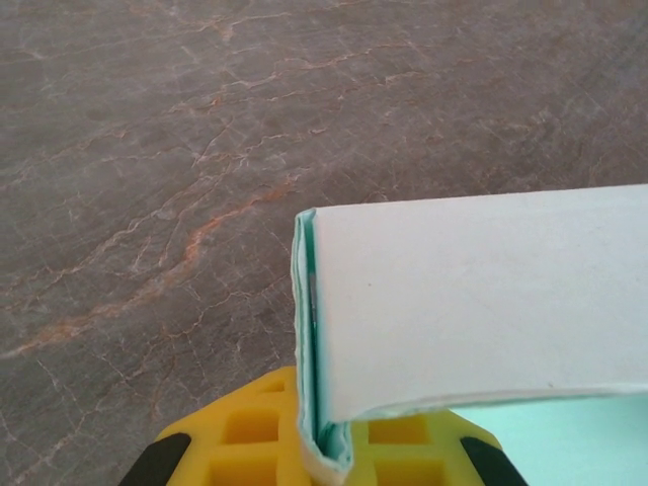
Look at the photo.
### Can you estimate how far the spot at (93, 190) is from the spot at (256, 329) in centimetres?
approximately 12.7 centimeters

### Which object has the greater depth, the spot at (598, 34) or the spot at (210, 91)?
the spot at (598, 34)

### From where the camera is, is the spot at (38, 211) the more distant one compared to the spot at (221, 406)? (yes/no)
yes

